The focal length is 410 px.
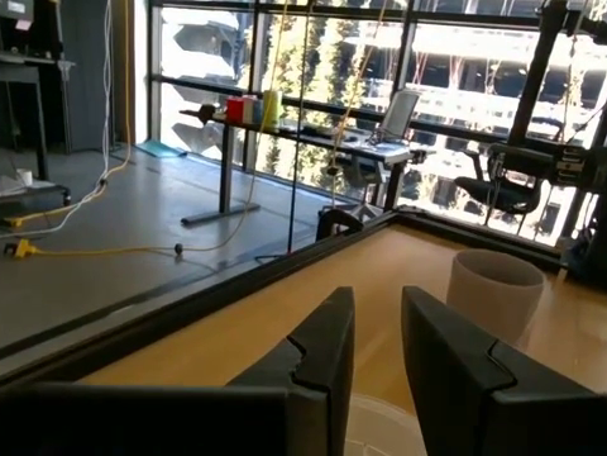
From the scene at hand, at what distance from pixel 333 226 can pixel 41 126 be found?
3.162 metres

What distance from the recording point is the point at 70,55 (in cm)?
388.2

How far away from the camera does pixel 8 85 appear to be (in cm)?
330.4

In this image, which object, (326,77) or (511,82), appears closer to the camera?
(511,82)

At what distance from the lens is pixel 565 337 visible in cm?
48.1

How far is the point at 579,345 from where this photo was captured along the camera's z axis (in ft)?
1.539

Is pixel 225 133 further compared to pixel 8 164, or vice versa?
pixel 8 164

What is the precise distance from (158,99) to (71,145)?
1.064 m

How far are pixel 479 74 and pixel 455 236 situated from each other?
269.4cm

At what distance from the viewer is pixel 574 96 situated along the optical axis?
2664 millimetres

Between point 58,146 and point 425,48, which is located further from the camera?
point 58,146

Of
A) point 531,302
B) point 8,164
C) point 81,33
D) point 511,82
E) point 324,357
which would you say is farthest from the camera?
point 81,33

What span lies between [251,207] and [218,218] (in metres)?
0.434

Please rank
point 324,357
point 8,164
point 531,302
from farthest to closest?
1. point 8,164
2. point 531,302
3. point 324,357

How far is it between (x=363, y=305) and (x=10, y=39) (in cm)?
327.5

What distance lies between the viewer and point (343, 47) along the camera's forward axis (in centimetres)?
347.9

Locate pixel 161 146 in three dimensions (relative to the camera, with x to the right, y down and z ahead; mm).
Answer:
(-1609, -926, 4763)

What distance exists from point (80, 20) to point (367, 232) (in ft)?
13.978

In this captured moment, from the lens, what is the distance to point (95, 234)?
8.764 ft

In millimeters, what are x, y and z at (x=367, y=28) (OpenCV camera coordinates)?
(527, -1634, 3336)

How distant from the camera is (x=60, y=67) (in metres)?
2.924

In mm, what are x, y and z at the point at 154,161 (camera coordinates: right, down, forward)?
(-1621, -727, 4596)

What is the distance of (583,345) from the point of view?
47.0 cm
